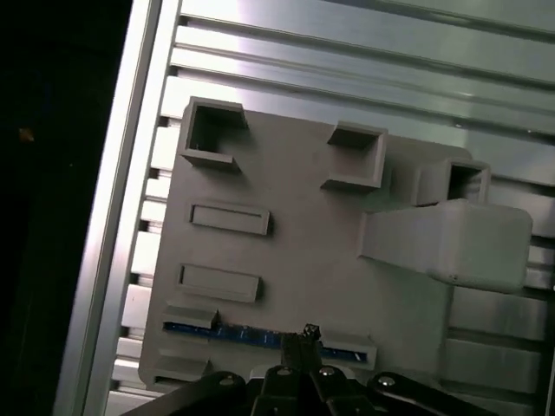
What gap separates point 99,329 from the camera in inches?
9.94

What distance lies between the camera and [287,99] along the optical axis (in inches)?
10.21

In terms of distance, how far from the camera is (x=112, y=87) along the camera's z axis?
103.2cm

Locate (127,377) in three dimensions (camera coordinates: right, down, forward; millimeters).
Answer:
(-109, 121, 250)

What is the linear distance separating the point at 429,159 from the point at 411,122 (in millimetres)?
32

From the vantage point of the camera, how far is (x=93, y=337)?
0.25 meters

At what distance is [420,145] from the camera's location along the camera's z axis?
0.832 feet

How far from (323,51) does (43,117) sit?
1078mm

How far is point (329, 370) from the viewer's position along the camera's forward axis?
0.372 feet

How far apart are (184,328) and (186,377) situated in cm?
3.1

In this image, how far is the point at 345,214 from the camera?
250 mm

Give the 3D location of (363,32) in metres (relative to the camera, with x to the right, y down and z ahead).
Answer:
(0.067, -0.139, 0.262)

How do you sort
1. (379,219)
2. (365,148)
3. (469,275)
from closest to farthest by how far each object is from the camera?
(469,275), (379,219), (365,148)

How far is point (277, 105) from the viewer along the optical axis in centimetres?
25.8

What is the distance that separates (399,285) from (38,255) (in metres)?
1.11

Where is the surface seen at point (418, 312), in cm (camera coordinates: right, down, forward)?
(10.4, 7.3, 25.1)

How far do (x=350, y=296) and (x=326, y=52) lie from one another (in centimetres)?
18.6

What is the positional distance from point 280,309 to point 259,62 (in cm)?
18.5

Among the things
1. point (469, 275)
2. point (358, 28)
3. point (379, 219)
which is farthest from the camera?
point (358, 28)

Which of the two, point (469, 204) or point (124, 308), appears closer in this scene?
point (469, 204)

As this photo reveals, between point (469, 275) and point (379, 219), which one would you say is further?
point (379, 219)

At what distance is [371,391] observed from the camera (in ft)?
0.34

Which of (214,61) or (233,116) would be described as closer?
(233,116)
